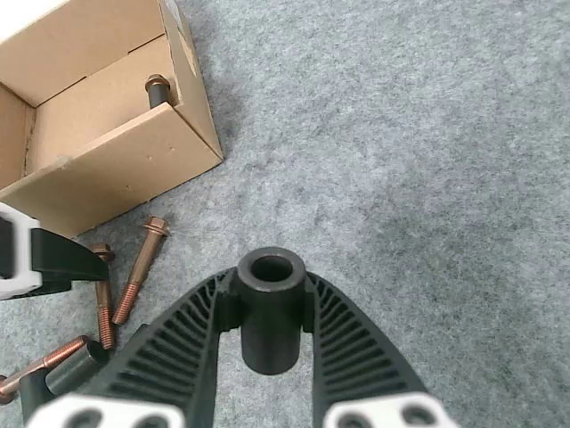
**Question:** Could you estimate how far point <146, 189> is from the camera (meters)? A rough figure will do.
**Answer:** 0.30 m.

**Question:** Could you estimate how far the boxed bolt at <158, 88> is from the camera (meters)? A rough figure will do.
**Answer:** 0.34 m.

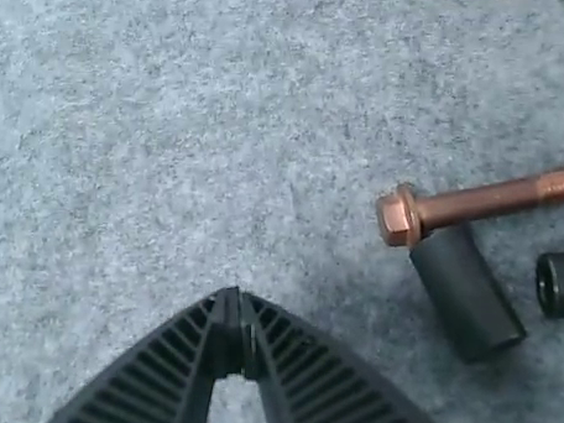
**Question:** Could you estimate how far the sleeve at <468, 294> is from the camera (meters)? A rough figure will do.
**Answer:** 0.15 m.

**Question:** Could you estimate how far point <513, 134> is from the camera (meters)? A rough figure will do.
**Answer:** 0.18 m.

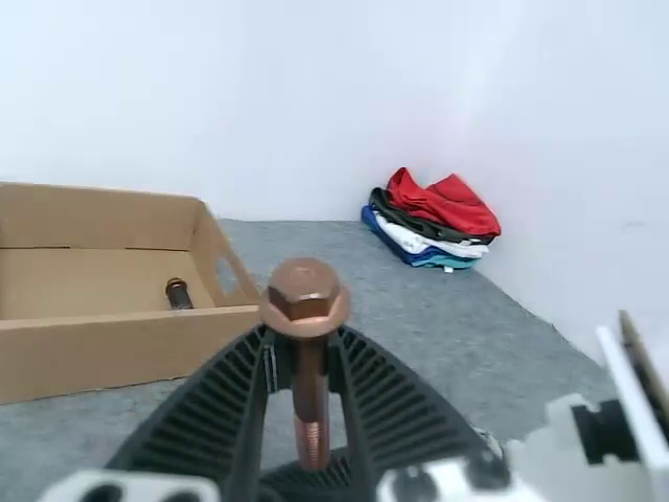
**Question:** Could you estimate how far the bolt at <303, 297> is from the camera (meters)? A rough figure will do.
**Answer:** 0.11 m.

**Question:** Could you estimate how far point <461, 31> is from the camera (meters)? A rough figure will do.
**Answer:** 0.69 m.

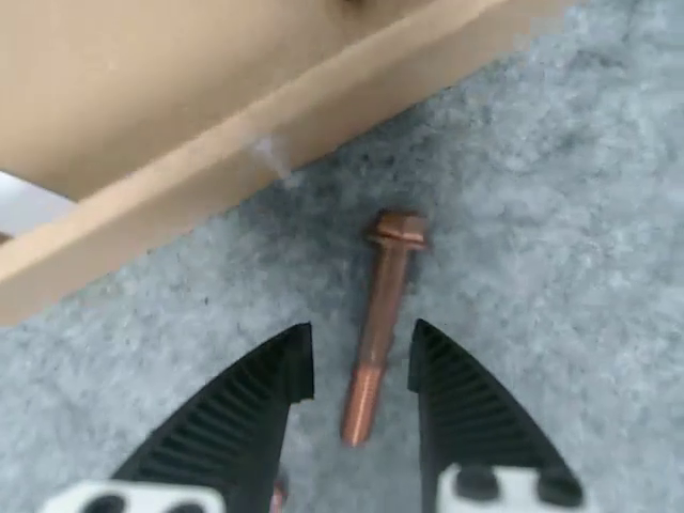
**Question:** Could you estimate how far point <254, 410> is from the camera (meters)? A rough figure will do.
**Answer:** 0.10 m.

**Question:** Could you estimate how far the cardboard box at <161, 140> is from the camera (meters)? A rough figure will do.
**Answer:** 0.15 m.

